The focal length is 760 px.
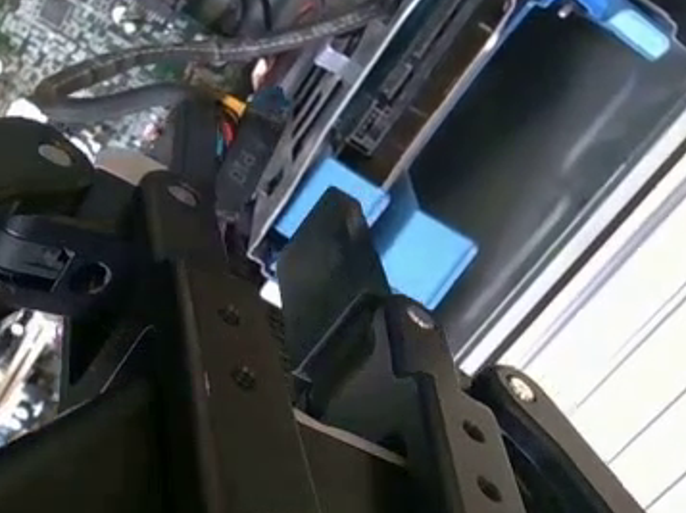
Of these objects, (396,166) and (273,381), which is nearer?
(273,381)

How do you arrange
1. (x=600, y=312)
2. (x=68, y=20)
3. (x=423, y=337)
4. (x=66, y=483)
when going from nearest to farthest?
(x=66, y=483), (x=423, y=337), (x=68, y=20), (x=600, y=312)

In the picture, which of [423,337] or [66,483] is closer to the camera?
[66,483]

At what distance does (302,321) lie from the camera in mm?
144

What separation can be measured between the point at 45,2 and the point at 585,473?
0.298 meters

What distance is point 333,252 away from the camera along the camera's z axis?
0.149m

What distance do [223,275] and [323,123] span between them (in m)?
0.130

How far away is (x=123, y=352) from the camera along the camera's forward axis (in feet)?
0.317

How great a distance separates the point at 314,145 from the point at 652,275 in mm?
247

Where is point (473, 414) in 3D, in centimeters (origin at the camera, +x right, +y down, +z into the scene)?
(1.7, 2.0, 10.3)

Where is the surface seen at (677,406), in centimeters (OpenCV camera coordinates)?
(17.6, 7.9, 43.7)

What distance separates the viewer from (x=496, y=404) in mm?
121

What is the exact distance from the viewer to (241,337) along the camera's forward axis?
89mm

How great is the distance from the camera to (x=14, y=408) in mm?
395

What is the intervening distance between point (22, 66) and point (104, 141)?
0.166ft

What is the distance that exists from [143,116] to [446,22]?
0.594ft

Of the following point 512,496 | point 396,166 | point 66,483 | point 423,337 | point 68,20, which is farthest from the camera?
point 68,20

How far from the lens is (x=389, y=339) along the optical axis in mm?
118

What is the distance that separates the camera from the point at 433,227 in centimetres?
22.0

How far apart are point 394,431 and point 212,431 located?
0.116ft

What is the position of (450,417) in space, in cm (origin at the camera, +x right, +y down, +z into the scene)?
(1.3, 2.0, 9.9)

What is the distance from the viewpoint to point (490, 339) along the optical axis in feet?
0.739

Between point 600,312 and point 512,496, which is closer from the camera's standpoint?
point 512,496
